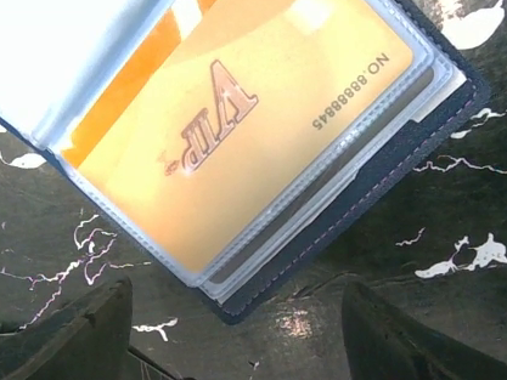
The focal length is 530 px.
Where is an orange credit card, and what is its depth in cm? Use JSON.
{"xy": [271, 55], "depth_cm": 13.4}
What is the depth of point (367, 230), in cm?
15.8
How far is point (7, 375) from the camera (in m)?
0.080
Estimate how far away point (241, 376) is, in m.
0.182
